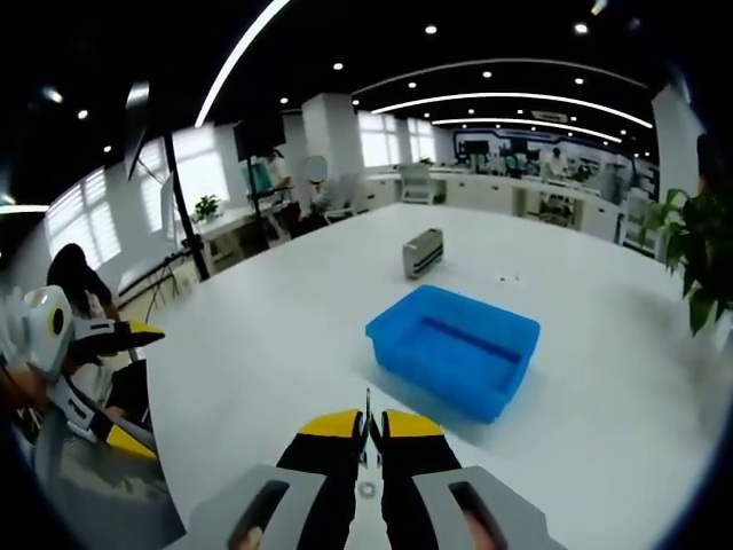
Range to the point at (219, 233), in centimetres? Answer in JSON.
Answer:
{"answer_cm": 175.8}
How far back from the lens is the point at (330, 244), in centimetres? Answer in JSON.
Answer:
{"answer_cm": 69.4}
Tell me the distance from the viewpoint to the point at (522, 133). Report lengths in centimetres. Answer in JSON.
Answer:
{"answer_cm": 383.3}
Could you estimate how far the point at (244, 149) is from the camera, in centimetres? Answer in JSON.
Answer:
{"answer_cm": 149.8}
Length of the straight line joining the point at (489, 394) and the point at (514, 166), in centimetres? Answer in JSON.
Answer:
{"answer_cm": 565.0}
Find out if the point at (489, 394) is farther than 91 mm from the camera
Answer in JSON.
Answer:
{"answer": true}
